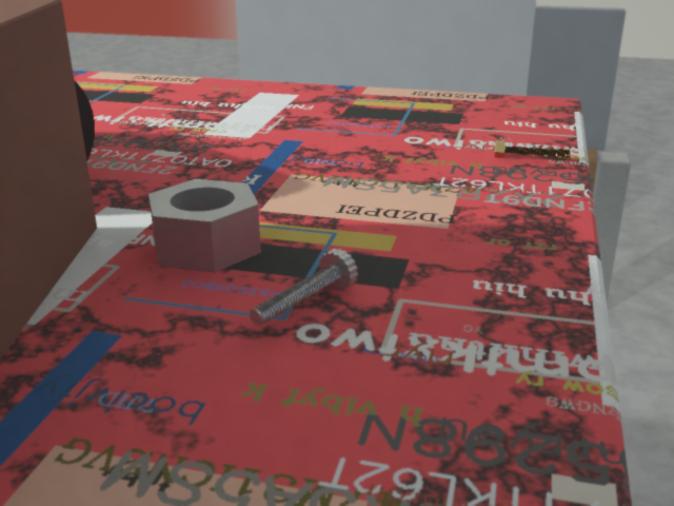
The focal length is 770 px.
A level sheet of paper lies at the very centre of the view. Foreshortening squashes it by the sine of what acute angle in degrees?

26°

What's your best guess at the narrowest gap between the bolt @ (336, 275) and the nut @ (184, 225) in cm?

3.3 cm

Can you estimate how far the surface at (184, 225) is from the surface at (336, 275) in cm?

5.8 cm

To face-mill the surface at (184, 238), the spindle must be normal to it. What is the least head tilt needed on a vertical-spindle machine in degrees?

90°

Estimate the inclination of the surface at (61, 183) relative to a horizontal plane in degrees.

90°

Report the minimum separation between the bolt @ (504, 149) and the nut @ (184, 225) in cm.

14.4 cm

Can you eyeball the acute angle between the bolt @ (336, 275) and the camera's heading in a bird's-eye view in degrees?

39°

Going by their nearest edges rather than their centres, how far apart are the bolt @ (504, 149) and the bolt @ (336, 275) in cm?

15.4 cm

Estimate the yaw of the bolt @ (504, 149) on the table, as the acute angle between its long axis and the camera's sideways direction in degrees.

12°

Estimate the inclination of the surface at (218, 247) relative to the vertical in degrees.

0°

